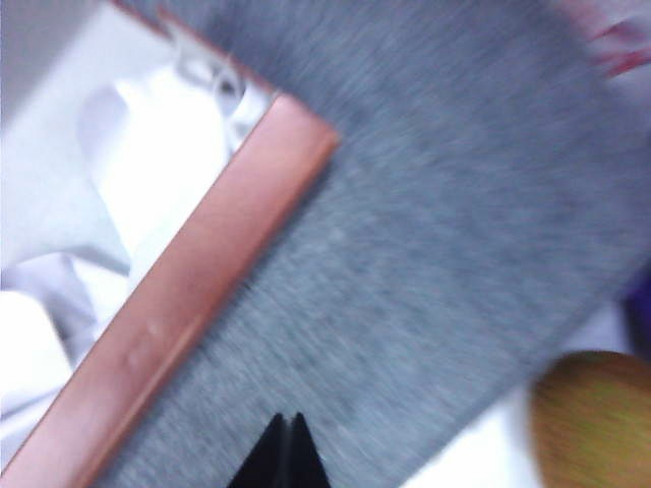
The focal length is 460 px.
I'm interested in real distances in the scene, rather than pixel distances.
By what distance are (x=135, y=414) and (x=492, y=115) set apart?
150mm

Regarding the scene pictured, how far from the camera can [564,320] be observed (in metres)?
0.172

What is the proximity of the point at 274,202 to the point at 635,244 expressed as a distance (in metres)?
0.141

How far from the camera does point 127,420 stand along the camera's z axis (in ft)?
0.400

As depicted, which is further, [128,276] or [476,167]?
[476,167]

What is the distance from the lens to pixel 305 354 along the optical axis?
158mm

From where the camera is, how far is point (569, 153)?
172 mm

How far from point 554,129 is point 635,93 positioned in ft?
0.131

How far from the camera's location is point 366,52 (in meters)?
0.162

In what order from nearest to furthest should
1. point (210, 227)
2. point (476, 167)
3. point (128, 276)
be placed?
point (210, 227), point (128, 276), point (476, 167)

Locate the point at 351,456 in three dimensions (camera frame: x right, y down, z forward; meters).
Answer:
(0.007, 0.075, 0.162)

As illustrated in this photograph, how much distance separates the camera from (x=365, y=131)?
0.529ft

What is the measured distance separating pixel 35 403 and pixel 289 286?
0.080 meters

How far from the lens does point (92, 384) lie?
120mm

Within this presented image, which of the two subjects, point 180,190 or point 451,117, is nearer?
point 180,190

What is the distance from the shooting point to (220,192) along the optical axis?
12.4 cm

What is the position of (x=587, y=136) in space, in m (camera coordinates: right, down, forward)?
(0.096, -0.040, 0.174)

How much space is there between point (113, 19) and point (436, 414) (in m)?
0.175

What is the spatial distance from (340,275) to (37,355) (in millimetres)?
93

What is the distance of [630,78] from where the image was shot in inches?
7.09

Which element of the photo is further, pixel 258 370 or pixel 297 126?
pixel 258 370

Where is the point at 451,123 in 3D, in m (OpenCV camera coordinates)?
(0.043, -0.042, 0.165)

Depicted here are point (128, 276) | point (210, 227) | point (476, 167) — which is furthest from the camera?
point (476, 167)
